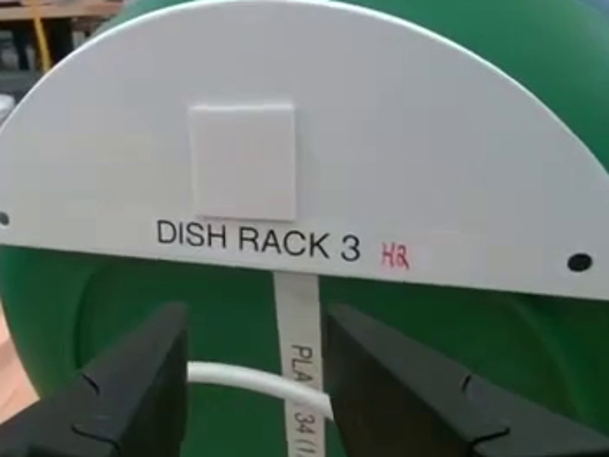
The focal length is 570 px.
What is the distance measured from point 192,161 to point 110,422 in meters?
0.08

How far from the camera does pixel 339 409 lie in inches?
3.88

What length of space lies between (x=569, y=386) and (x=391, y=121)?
78 millimetres

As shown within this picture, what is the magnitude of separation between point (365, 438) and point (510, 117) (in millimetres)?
70

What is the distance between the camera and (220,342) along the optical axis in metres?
0.17

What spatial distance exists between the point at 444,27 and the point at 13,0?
2.72 m

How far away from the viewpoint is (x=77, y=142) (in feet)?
0.45

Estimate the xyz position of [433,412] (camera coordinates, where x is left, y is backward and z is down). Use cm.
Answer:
(-1.4, -6.8, 2.1)

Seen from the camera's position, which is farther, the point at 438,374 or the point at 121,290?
the point at 121,290

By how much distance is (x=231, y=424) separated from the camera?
0.18 meters

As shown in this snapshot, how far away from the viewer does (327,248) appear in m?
0.14

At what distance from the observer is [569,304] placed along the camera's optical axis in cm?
13.6

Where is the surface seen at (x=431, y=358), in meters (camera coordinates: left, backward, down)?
(-0.017, -0.082, 0.018)

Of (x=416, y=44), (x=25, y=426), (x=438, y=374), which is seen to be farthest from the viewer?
(x=416, y=44)

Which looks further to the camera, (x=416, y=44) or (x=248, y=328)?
(x=248, y=328)

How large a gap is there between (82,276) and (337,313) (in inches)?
3.74

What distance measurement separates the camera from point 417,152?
0.12 metres

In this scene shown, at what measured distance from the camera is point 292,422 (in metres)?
0.18

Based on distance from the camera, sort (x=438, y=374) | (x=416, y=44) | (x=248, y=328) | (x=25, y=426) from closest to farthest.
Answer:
(x=25, y=426) < (x=438, y=374) < (x=416, y=44) < (x=248, y=328)

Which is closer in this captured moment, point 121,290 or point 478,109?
point 478,109

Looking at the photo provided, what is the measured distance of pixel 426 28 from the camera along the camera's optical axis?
5.00 inches

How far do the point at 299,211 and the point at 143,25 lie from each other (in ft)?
0.18

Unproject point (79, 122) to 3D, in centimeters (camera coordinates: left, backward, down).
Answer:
(5.7, -13.6, -2.7)
